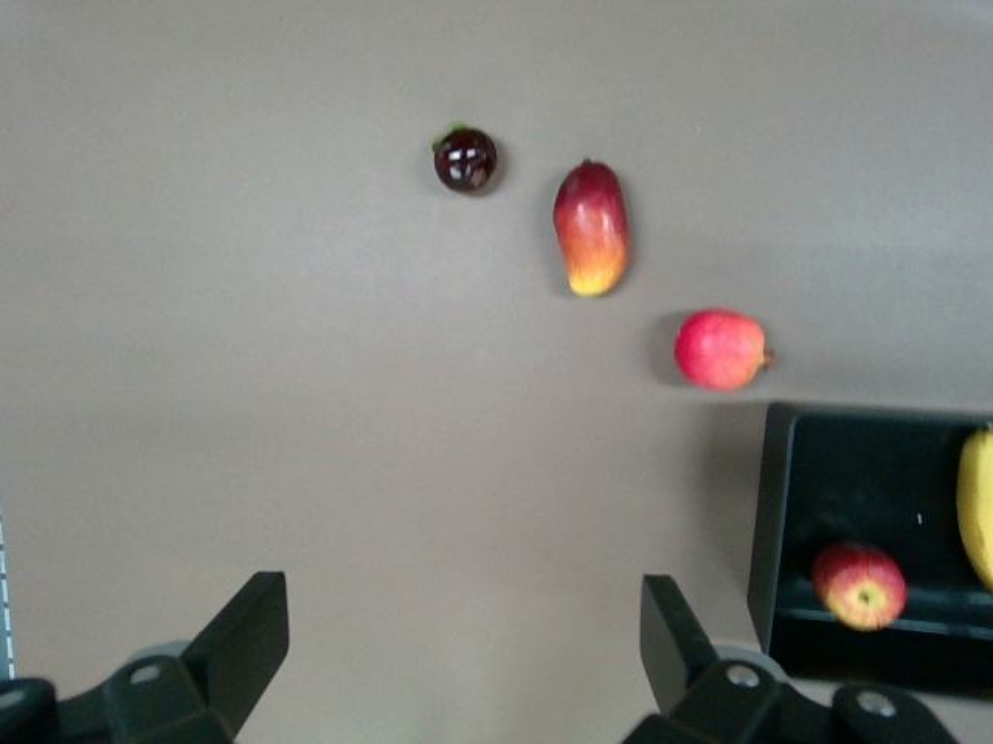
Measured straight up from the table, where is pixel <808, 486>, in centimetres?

~0.0 cm

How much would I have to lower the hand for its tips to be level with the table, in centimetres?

~46.5 cm

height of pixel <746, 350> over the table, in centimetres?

~6.6 cm

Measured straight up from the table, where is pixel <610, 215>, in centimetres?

~5.3 cm

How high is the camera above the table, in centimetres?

~61.6 cm

